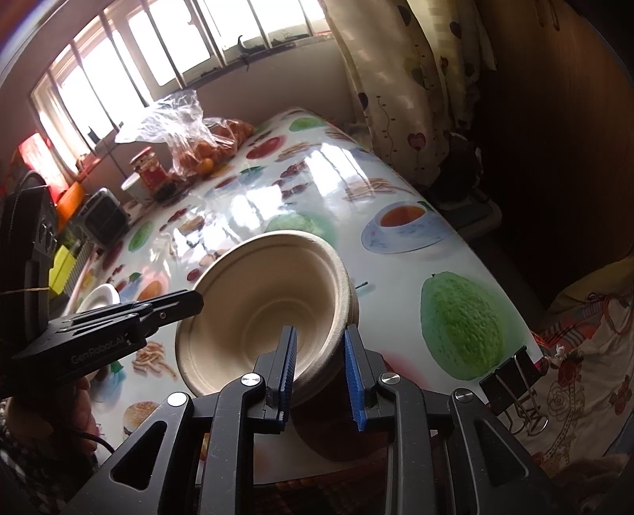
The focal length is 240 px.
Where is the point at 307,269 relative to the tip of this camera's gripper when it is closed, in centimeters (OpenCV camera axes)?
(-0.7, -3.7, 4.3)

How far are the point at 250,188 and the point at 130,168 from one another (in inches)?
25.09

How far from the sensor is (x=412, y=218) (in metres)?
0.231

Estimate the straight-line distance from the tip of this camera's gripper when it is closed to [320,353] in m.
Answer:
0.015

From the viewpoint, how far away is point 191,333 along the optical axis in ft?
0.530

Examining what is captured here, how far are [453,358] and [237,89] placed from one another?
31.23 inches

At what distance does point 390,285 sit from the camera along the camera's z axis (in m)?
0.197

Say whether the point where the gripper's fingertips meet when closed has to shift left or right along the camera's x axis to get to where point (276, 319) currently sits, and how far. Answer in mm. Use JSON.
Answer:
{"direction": "left", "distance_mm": 32}

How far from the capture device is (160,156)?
0.632m

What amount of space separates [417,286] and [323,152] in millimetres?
278

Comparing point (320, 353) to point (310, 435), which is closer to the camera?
point (320, 353)

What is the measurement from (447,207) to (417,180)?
20.5 centimetres

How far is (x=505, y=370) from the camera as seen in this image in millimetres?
129

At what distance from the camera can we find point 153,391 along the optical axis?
201mm

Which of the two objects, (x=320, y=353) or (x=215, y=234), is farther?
(x=215, y=234)

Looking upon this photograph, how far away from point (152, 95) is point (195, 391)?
0.906 m

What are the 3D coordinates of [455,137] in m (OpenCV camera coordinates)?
(0.403, -0.381, 0.547)

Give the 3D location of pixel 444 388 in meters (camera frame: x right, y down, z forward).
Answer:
(0.090, 0.084, 0.139)

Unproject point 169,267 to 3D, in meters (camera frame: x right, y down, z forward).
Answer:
(-0.219, -0.003, 0.317)

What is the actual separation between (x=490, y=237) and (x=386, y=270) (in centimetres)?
81.0

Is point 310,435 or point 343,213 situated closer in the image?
point 310,435

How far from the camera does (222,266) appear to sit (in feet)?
0.608

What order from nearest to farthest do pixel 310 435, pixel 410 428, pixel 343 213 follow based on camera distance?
pixel 410 428
pixel 310 435
pixel 343 213

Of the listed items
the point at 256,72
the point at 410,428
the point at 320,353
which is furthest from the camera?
the point at 256,72

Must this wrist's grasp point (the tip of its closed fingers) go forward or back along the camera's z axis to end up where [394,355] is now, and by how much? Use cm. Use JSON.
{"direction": "forward", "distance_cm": 3.4}

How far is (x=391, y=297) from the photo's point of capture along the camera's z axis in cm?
19.1

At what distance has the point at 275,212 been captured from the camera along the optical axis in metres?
0.312
